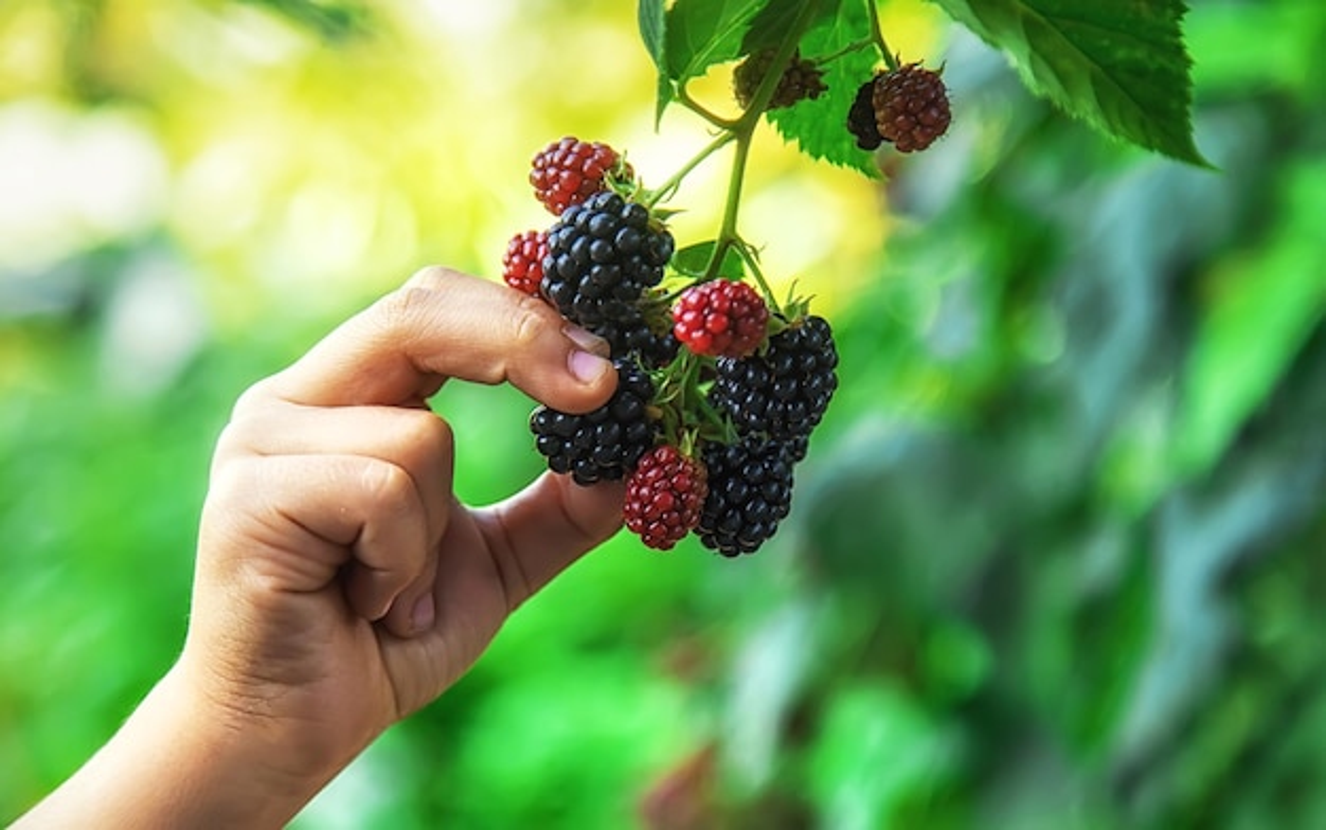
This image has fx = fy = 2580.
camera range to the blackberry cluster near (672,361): 0.42 metres
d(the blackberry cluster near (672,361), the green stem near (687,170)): 0.04 metres
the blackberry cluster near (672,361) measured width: 0.05 metres
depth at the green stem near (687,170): 0.39 metres
